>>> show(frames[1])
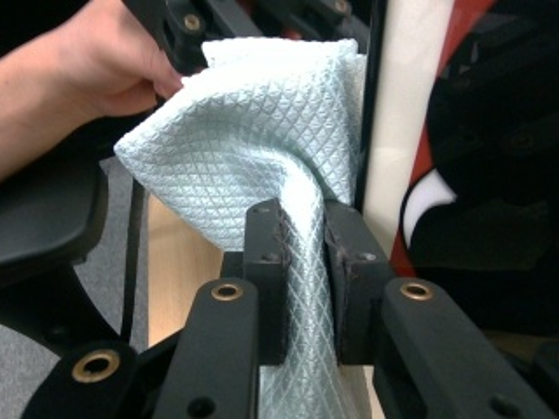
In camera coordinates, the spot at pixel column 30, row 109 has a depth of 22.3 cm.
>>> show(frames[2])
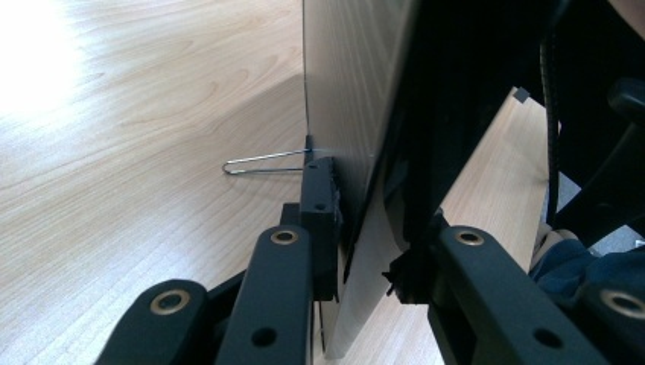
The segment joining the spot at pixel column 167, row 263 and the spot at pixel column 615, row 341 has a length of 22.3 cm.
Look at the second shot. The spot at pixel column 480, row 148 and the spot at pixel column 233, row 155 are 30.5 cm apart.
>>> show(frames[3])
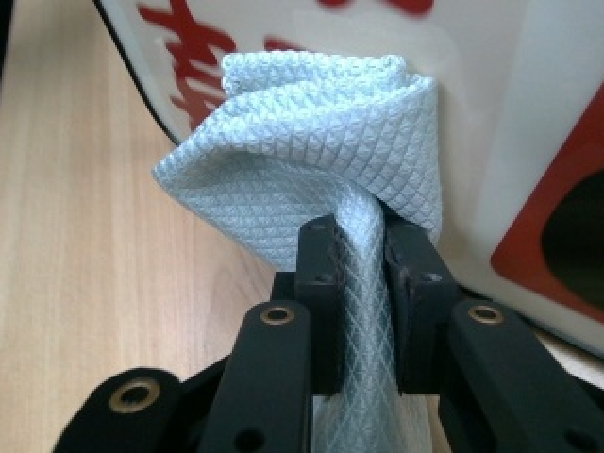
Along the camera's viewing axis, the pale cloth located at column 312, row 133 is 8.2 cm out.
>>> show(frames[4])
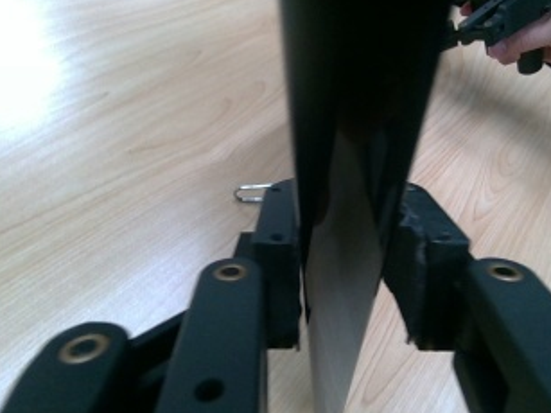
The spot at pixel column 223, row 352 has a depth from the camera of 5.6 cm.
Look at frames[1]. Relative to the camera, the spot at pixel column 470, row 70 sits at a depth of 10.0 cm.
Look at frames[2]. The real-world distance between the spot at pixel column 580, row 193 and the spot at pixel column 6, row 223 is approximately 62.7 cm.
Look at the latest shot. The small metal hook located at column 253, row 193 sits 28.9 cm from the camera.
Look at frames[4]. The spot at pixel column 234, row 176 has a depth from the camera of 29.3 cm.
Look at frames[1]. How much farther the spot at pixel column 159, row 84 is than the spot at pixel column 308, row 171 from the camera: 9.2 cm.
